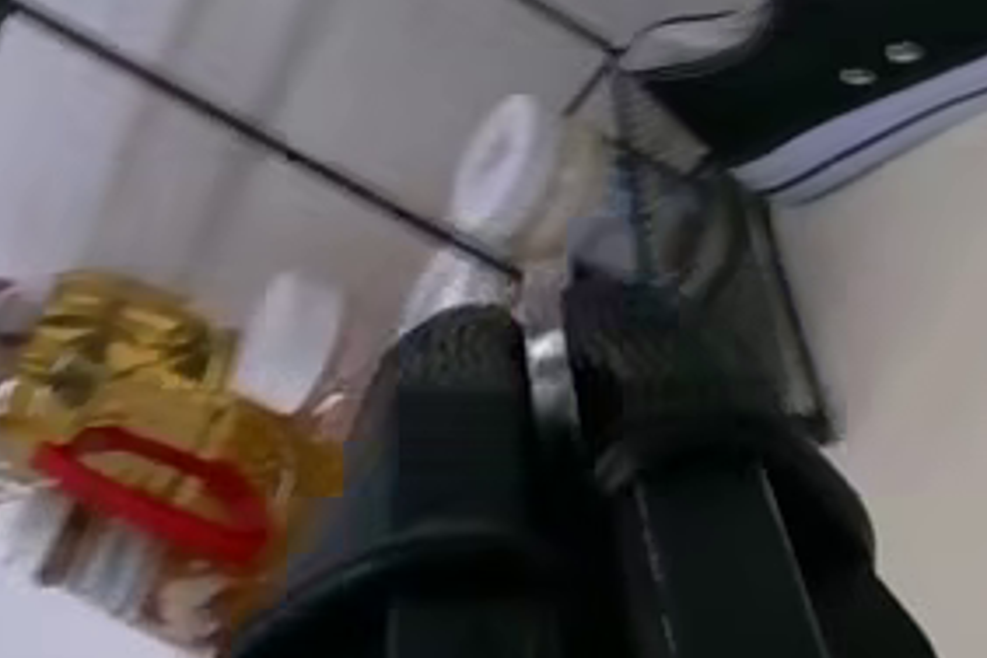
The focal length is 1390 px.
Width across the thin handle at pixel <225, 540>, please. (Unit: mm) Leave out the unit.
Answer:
34
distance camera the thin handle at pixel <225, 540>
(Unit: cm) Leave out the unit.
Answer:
54.7
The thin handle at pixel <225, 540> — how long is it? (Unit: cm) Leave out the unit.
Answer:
9.8
